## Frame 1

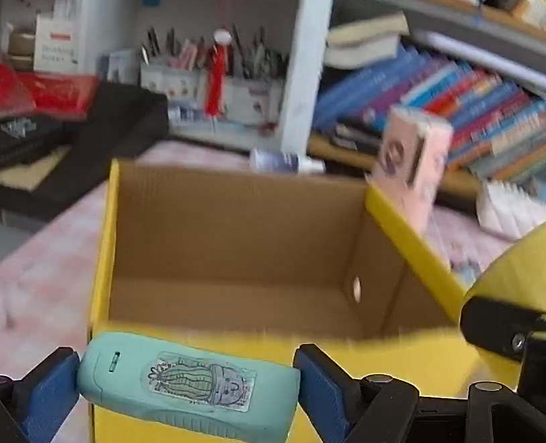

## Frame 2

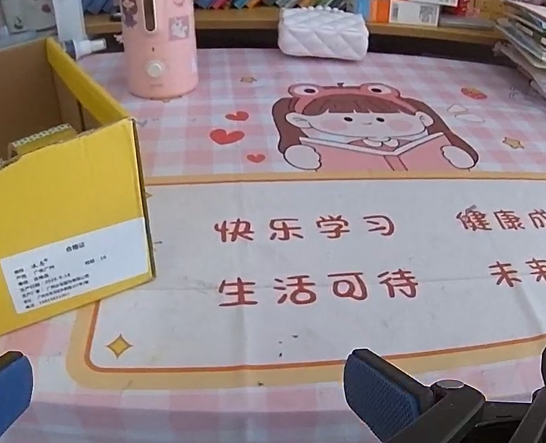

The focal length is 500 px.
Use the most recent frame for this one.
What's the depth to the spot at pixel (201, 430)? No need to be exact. 25 centimeters
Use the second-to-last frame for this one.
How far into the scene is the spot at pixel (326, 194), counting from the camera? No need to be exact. 46 centimeters
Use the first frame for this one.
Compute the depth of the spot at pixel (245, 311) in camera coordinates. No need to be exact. 44 centimeters
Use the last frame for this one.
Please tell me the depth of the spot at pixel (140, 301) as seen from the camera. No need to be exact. 31 centimeters
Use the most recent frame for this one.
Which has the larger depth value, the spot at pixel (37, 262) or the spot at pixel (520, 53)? The spot at pixel (520, 53)
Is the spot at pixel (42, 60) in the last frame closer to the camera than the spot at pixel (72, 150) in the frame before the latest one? Yes
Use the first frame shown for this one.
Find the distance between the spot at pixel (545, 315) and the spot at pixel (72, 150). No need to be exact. 61 centimeters
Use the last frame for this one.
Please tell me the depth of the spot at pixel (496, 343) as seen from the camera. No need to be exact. 29 centimeters
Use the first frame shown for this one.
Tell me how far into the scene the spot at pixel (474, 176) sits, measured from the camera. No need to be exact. 85 centimeters
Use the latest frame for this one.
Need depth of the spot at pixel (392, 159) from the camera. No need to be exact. 47 centimeters
